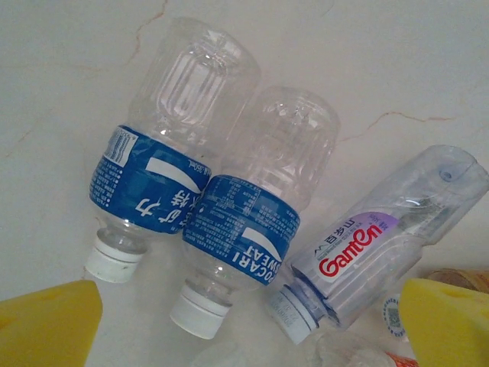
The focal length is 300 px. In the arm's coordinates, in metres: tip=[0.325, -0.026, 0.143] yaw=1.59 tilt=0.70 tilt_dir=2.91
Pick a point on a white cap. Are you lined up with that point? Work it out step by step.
White cap: at (195, 313)
Where the gripper would land if lowered vertically: (221, 277)
Gap right in the image ≈ -0.013 m
Gap up in the image ≈ -0.020 m
Image right, in the arm's axes = (cos(yaw), sin(yaw)) = (cos(1.59), sin(1.59)) = (-0.019, 1.000)
Image up, in the arm's axes = (-sin(yaw), cos(yaw)) = (-1.000, -0.019)
Move = gap right × image right + gap up × image up = -0.013 × (-0.019, 1.000) + (-0.020) × (-1.000, -0.019) = (0.020, -0.013) m
New position = tip + move = (0.325, -0.026) + (0.020, -0.013) = (0.345, -0.039) m
Distance to move = √(0.020² + (-0.013)²) = 0.024 m
Lined up (within 0.02 m)? 0.024 ≥ 0.02, so no
